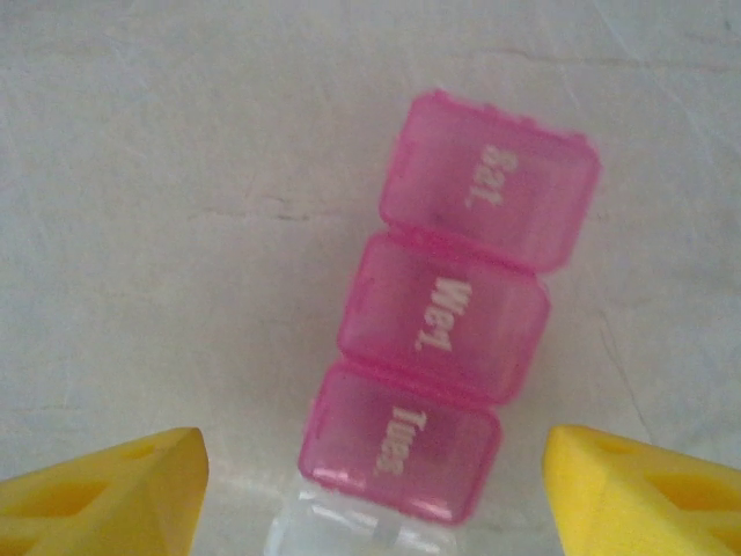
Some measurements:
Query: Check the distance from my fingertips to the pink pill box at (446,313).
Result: approx. 0.03 meters
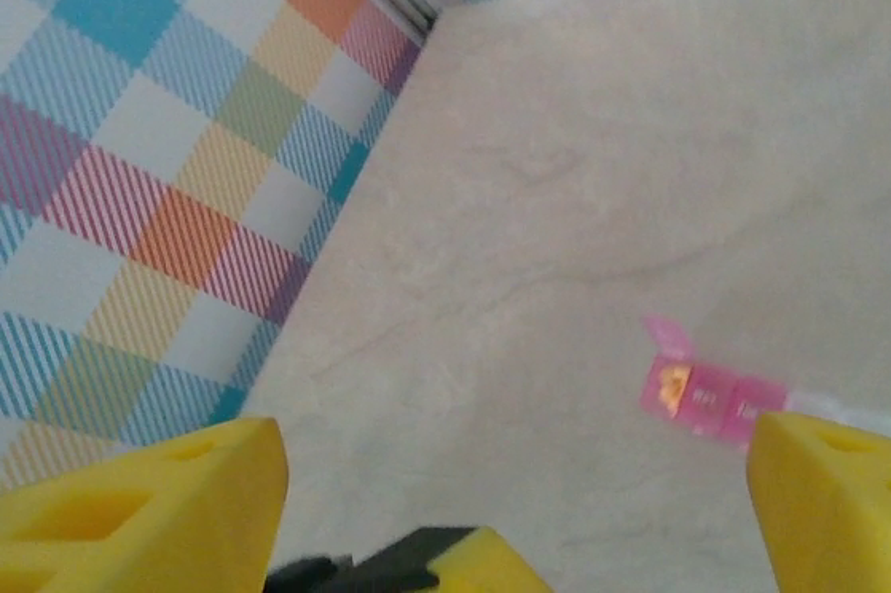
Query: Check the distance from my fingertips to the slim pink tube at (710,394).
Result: approx. 0.32 meters
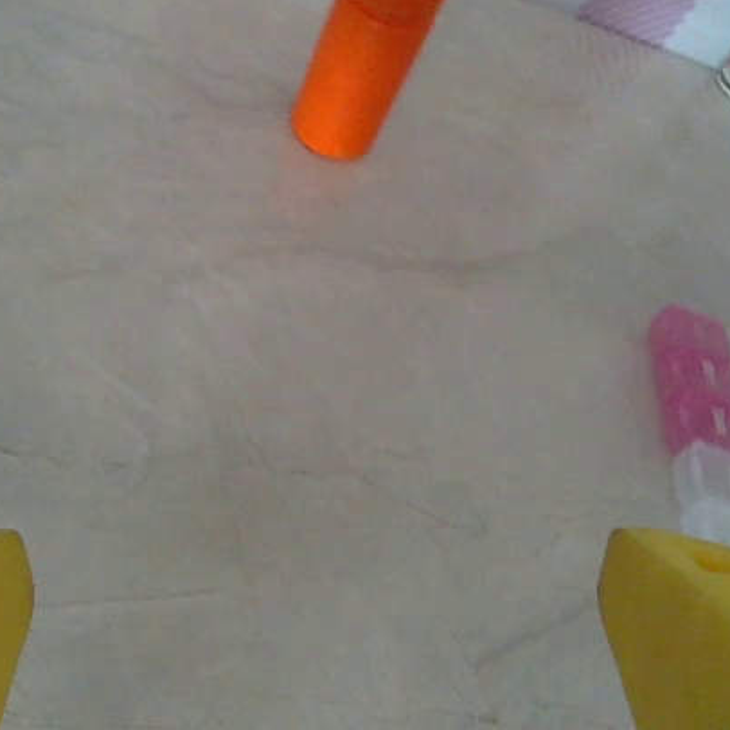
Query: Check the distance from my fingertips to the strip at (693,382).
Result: approx. 0.33 meters
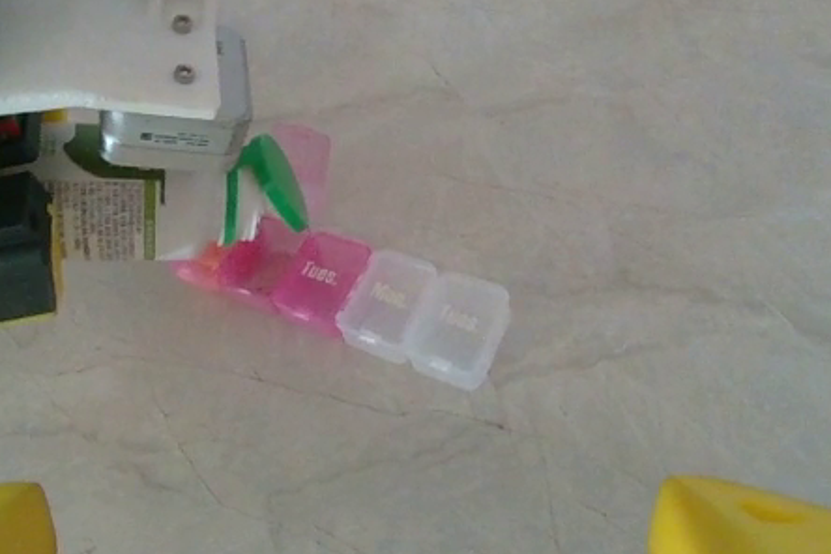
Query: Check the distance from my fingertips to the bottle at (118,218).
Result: approx. 0.18 meters
